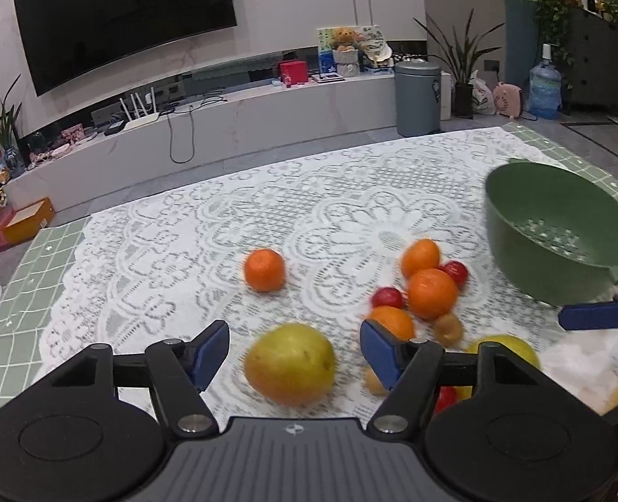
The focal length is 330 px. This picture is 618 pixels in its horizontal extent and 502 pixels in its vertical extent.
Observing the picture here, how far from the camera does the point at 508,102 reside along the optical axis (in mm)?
1841

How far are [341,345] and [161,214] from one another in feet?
1.212

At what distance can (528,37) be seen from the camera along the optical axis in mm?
1801

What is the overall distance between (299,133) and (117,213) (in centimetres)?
134.0

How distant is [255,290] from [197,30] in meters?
1.654

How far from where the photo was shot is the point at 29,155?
152.0 centimetres

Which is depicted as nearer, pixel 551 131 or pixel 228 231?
pixel 228 231

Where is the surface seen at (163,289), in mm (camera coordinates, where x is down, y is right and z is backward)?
(46, -170, -362)

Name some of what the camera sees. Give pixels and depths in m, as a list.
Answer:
- yellow-green pear [289,364]: 0.213 m

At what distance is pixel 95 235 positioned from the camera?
48.3cm

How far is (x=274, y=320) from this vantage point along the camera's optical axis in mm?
313

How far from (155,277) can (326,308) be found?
21.7cm

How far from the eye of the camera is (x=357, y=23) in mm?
1630

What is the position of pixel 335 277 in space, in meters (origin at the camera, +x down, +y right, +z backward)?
(0.028, 0.028, -0.351)

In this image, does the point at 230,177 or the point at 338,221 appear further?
the point at 230,177

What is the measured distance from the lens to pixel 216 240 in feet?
1.396

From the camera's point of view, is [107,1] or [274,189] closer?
[274,189]

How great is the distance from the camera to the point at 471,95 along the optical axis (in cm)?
180.8
